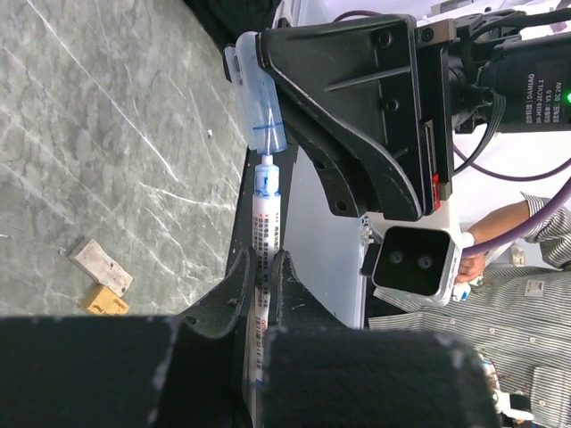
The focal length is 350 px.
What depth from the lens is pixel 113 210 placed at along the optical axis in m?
0.306

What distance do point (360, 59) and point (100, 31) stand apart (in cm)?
25.8

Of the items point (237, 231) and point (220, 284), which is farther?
point (237, 231)

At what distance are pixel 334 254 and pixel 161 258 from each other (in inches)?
17.84

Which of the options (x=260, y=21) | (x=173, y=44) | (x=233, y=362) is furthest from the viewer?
(x=260, y=21)

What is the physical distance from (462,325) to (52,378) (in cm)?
108.8

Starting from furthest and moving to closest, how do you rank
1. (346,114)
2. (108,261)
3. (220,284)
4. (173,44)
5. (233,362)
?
(173,44) → (108,261) → (346,114) → (220,284) → (233,362)

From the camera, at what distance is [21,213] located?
0.244m

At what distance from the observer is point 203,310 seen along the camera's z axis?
0.268ft

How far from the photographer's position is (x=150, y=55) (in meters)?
0.345

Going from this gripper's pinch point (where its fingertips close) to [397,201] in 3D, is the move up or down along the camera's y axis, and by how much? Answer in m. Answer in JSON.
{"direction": "up", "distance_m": 0.025}

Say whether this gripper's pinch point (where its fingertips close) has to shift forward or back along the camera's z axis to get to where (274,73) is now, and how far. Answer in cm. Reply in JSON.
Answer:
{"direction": "back", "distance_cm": 2.5}

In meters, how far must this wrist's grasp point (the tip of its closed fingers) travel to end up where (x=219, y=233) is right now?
0.289

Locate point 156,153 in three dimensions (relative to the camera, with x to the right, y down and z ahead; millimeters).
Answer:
(-128, -63, 349)

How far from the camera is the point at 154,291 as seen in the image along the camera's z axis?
0.342m

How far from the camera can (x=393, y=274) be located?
0.214m

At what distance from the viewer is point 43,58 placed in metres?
0.260

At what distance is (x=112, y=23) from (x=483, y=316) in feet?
3.408

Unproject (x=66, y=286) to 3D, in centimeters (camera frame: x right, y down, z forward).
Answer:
(-16.9, 5.5, 26.9)

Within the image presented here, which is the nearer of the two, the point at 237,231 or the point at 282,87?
the point at 282,87

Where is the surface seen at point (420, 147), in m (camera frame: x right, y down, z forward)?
(0.069, -0.035, 0.176)

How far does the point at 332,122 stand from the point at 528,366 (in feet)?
3.429

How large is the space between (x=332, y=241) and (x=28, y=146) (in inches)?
22.45

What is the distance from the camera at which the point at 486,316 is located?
93.8 centimetres

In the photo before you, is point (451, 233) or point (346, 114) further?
point (451, 233)

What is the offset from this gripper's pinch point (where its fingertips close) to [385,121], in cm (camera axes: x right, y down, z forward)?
(5.7, -6.6, 2.7)

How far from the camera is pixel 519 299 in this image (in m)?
0.922
